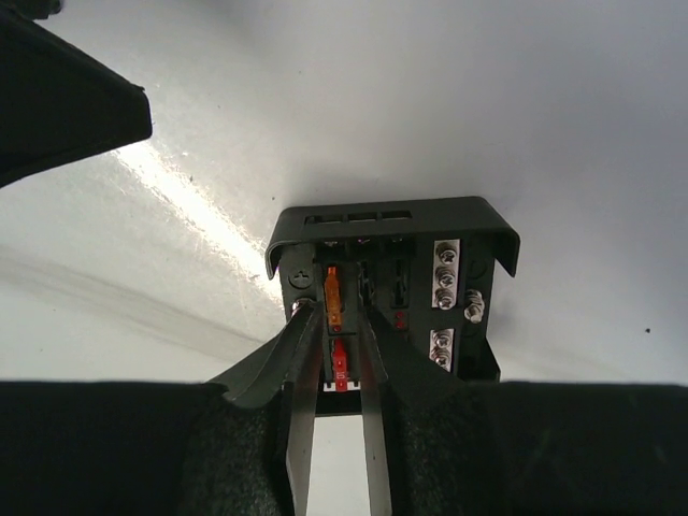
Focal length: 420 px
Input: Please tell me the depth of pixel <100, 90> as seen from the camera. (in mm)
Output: 88 mm
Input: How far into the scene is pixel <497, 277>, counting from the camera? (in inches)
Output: 7.3 in
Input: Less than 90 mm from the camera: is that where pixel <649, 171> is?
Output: no
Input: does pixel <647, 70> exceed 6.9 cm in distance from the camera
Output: yes
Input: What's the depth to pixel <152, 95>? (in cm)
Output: 14.9 cm
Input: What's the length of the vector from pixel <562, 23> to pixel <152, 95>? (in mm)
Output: 143 mm
